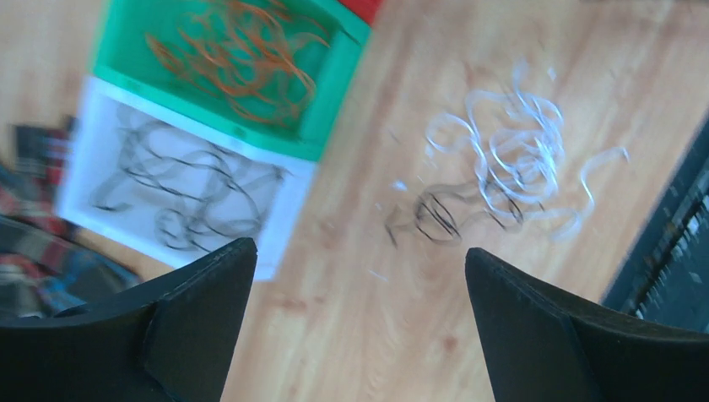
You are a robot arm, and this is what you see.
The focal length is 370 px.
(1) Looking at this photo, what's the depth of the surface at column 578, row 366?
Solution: 2.7 inches.
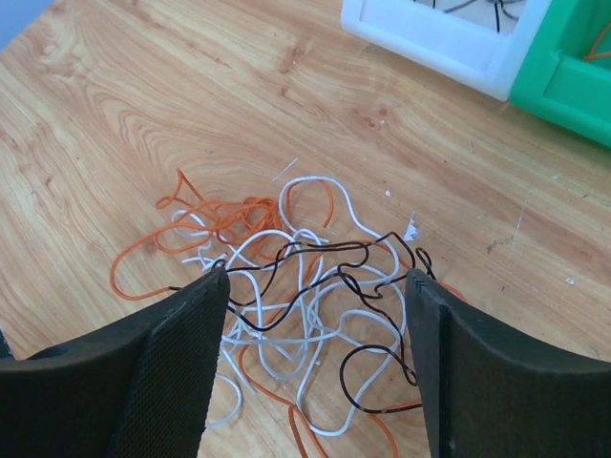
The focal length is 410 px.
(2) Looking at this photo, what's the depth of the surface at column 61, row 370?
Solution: 2.4 inches.
